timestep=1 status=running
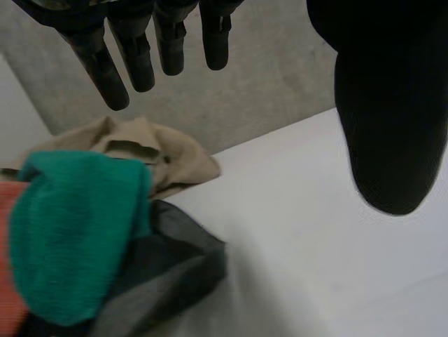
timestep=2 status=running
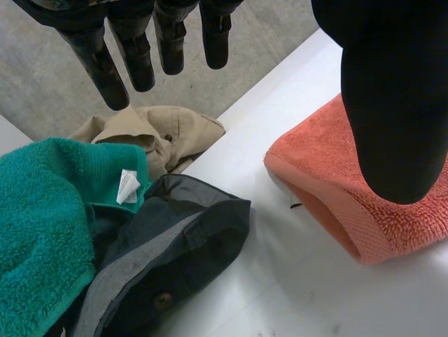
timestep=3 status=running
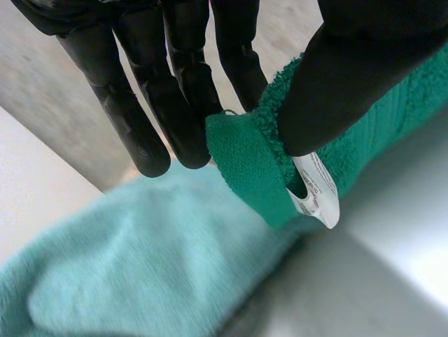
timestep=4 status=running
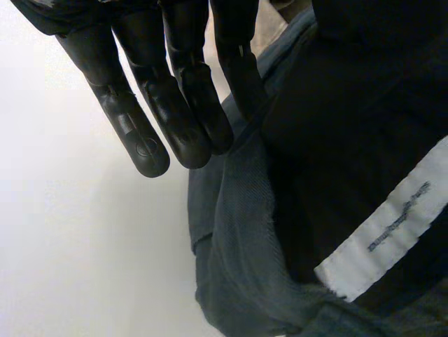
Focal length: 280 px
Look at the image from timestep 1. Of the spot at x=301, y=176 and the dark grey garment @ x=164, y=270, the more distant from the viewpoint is the spot at x=301, y=176.
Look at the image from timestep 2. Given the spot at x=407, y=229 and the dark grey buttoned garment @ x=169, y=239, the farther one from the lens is the dark grey buttoned garment @ x=169, y=239.
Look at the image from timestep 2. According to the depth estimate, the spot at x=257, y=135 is 41.5 cm from the camera.
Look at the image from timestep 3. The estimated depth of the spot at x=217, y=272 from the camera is 19.8 cm.
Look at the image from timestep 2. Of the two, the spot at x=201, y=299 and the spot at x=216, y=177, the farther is the spot at x=216, y=177.
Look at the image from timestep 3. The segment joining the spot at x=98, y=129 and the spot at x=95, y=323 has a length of 57.2 cm.
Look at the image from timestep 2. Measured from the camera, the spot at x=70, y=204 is 23.3 cm away.
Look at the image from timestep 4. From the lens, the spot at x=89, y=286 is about 22.3 cm away.
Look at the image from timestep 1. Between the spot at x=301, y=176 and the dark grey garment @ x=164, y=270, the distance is 28.2 cm.
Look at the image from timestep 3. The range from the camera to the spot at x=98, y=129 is 67.9 cm.
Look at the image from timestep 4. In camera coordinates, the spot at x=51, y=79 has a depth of 23.9 cm.
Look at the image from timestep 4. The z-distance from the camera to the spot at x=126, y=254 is 23.6 cm.
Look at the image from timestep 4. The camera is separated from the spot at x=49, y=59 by 24.4 cm.
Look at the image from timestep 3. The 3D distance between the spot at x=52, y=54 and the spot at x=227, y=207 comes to 59.9 cm.
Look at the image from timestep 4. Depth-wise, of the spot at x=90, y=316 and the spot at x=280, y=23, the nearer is the spot at x=90, y=316.
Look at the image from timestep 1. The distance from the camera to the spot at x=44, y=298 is 19.8 cm.
